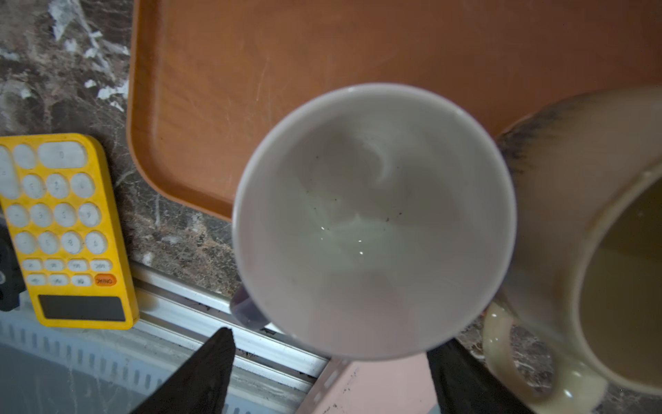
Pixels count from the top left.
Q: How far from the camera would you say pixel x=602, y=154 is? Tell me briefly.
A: About 6.7 cm.
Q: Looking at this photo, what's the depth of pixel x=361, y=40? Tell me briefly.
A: 13.3 cm or so.
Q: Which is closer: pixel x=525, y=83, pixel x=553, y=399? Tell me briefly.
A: Pixel x=553, y=399.
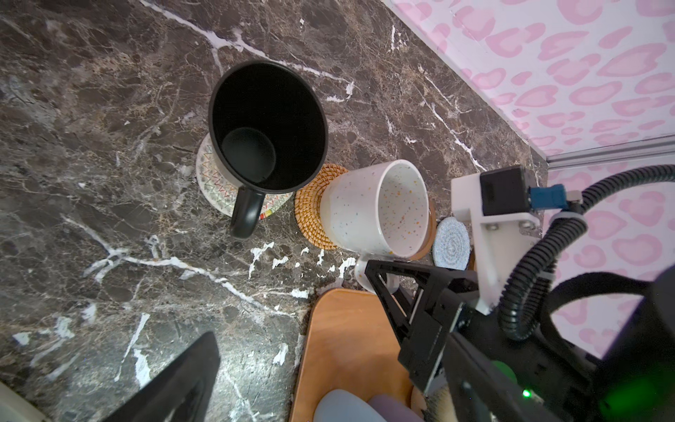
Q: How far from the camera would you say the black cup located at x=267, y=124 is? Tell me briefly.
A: About 24.2 cm.
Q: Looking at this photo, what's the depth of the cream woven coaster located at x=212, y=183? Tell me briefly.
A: 24.0 cm or so.
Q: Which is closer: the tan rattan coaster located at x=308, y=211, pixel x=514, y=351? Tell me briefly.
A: Pixel x=514, y=351.
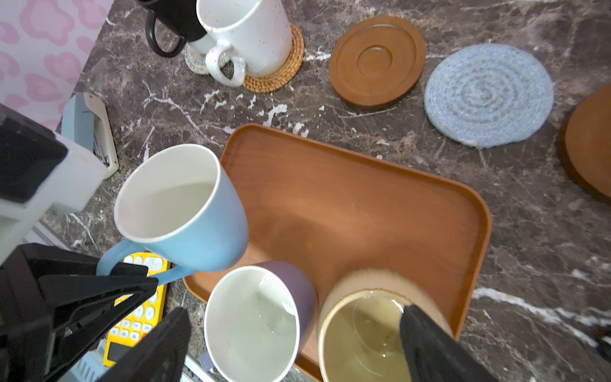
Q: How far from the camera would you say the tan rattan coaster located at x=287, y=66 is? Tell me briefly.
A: About 32.4 cm.
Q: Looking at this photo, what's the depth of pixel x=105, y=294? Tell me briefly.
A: 15.0 cm or so.
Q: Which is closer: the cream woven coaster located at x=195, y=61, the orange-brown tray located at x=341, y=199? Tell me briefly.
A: The orange-brown tray.
